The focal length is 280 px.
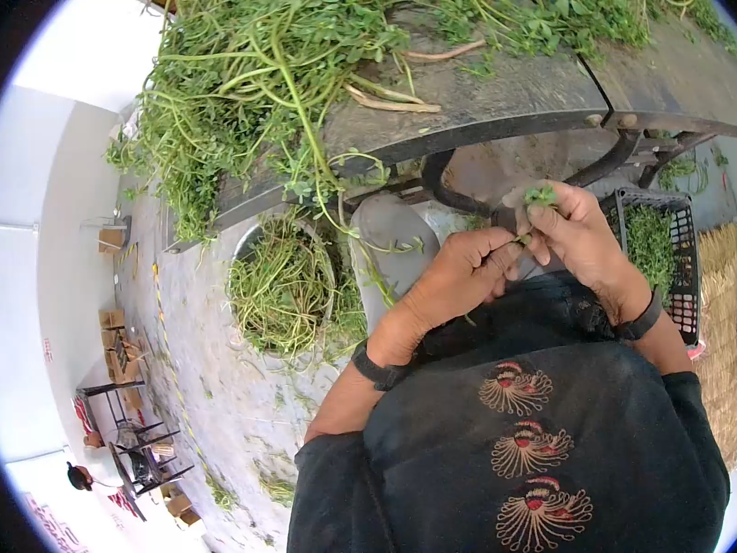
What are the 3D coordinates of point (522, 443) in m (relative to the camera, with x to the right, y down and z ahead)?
(0.116, 0.130, 0.167)

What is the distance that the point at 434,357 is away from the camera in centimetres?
28.4

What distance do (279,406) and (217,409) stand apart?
610 mm

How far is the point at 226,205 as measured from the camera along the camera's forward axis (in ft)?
1.178

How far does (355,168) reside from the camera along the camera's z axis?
30.6cm

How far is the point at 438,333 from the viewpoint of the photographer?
320 millimetres

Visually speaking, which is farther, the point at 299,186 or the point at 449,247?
the point at 299,186

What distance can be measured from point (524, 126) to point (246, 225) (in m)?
1.370

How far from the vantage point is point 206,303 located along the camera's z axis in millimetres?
1468

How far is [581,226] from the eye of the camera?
187mm

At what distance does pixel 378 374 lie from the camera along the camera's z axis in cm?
27.2

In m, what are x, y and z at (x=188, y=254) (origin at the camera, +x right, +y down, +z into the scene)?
(-1.132, -0.143, 1.512)

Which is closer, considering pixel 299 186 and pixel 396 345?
pixel 396 345

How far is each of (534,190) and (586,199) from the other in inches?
2.02

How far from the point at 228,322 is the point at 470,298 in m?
1.424

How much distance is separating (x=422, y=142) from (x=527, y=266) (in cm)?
24.7

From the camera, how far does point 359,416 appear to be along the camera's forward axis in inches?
10.65

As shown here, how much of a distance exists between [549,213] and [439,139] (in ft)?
0.440

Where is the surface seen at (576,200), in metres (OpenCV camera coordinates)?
(0.178, -0.068, 0.190)

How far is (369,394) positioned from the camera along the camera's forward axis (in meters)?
0.271
